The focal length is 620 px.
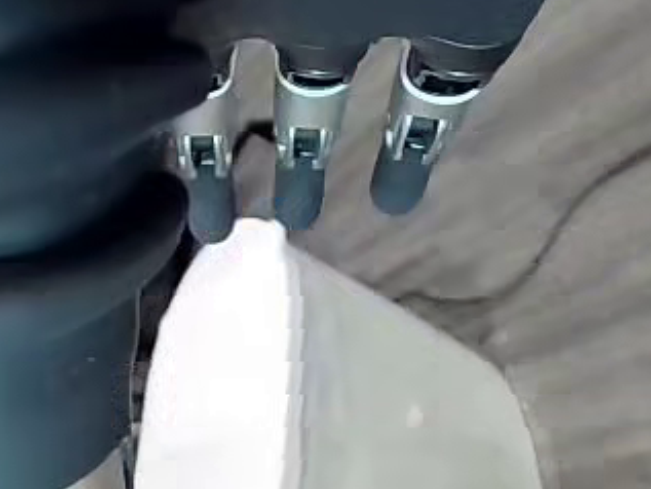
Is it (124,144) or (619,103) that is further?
(619,103)

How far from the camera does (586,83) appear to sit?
2.992 feet

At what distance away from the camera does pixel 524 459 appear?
72.4 cm

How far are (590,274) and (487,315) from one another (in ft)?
0.546

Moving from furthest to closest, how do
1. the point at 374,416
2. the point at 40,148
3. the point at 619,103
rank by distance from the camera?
the point at 619,103 > the point at 374,416 > the point at 40,148

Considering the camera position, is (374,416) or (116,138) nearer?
(116,138)

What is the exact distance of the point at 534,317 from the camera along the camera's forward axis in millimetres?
854

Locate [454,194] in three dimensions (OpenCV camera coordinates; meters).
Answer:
(0.217, -0.082, 1.075)

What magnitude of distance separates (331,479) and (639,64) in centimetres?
67.1

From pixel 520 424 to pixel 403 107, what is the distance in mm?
684

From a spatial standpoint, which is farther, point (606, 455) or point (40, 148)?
point (606, 455)

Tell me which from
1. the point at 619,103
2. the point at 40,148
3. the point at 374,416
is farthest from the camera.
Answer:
the point at 619,103

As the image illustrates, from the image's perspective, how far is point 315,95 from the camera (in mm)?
151

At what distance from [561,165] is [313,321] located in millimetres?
503

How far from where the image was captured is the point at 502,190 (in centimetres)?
98.1

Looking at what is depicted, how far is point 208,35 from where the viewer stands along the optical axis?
0.230 ft

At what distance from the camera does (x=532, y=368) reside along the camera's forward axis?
2.712 ft

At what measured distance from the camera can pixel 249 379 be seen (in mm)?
603

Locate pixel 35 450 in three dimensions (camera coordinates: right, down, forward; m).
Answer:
(-0.028, 0.020, 0.058)

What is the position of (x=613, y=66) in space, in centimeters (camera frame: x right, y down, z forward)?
(38.5, -23.6, 88.3)

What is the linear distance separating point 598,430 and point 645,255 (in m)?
0.211

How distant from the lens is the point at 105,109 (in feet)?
0.160

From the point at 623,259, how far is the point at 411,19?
77.8 cm
